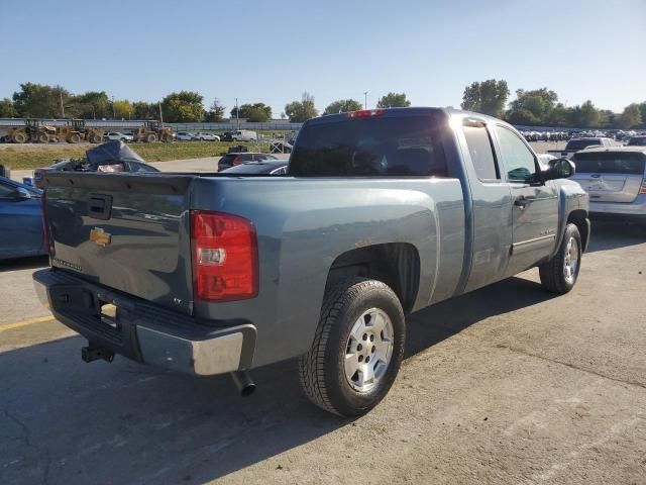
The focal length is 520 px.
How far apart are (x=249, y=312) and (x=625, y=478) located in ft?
6.81

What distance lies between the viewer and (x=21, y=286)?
6.59 metres

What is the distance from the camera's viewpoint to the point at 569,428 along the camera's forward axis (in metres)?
3.13

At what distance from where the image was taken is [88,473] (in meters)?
2.71

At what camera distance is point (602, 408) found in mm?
3373

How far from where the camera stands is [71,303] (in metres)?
3.33

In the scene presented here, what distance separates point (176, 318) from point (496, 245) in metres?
2.77

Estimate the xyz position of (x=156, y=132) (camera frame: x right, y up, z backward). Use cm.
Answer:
(-1898, 1252, -5981)

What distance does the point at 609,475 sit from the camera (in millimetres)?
2680

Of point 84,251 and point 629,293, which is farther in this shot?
point 629,293

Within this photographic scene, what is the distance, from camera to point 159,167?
37.3m

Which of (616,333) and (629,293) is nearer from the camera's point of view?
(616,333)

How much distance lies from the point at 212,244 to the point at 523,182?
134 inches

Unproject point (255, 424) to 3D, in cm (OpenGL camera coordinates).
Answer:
(-41, -112, -321)

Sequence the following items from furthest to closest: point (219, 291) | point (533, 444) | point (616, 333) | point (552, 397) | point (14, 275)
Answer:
point (14, 275) > point (616, 333) > point (552, 397) > point (533, 444) > point (219, 291)

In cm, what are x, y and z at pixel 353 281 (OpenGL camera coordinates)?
(19, -24, -317)

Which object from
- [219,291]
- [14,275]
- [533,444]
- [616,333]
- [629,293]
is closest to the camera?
[219,291]

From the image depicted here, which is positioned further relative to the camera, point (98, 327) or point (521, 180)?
point (521, 180)

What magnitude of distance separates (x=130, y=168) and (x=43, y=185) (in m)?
9.13

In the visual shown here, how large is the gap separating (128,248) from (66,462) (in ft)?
3.92

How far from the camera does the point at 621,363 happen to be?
4094mm

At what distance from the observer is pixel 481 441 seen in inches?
118

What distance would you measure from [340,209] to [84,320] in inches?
68.1
